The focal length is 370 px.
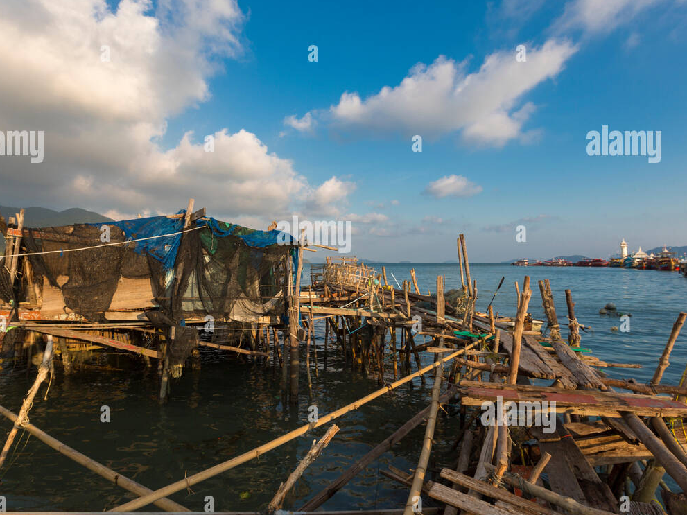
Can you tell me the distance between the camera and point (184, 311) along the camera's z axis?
43.7 feet

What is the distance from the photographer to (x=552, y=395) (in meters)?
6.31

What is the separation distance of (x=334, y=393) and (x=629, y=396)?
37.3 ft

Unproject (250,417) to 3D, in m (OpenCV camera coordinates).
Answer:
(-3.40, 5.81, 12.87)

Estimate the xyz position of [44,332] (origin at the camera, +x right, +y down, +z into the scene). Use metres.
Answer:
(-10.19, 2.56, 11.59)

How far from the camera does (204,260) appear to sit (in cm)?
1373

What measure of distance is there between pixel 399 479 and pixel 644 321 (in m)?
40.1

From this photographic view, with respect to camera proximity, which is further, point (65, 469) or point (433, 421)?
point (65, 469)

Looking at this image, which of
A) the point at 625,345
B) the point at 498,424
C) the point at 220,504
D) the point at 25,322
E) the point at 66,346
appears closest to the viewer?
the point at 498,424

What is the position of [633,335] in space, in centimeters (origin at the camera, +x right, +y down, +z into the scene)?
(2191, 608, 2993)

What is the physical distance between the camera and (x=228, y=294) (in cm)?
1408

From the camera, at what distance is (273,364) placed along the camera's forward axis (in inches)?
744

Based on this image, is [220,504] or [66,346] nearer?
[220,504]

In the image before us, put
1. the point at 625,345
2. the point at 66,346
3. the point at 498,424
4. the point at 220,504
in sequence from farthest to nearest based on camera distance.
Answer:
1. the point at 625,345
2. the point at 66,346
3. the point at 220,504
4. the point at 498,424

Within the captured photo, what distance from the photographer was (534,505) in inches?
172

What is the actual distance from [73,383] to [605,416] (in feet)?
61.3

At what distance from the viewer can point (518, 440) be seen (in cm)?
727

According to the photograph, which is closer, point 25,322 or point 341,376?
point 25,322

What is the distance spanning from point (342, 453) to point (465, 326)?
7.15 metres

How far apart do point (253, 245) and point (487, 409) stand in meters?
10.3

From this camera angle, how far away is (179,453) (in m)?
10.1

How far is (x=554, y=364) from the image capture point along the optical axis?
9.16 metres

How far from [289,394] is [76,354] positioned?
456 inches
